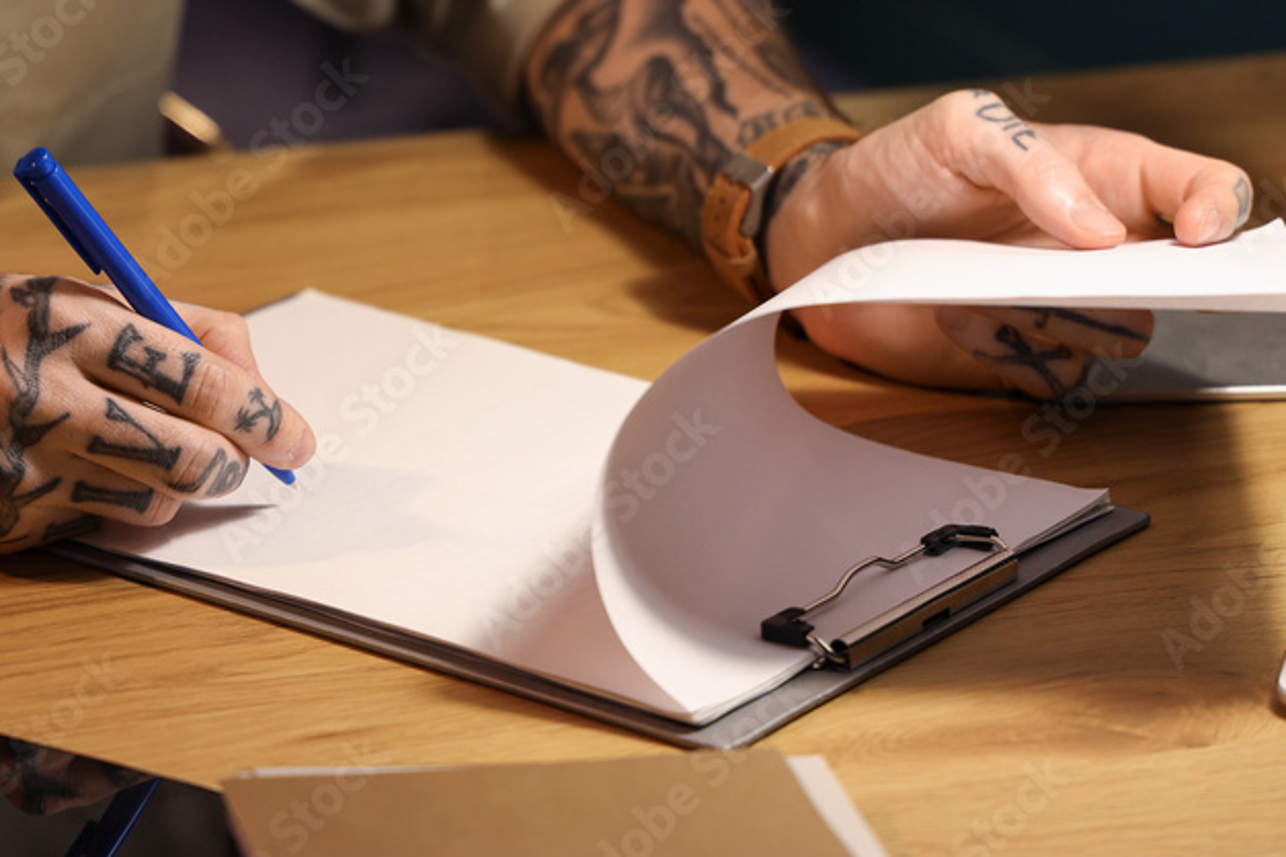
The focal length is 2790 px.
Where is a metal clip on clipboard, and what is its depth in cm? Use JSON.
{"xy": [907, 609], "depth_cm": 77.7}
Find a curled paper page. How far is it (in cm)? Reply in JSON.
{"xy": [854, 486], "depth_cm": 85.2}
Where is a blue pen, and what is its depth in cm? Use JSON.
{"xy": [99, 245], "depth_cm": 85.1}
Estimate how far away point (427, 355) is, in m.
0.974
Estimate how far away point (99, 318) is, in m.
0.840
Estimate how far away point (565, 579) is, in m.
0.807
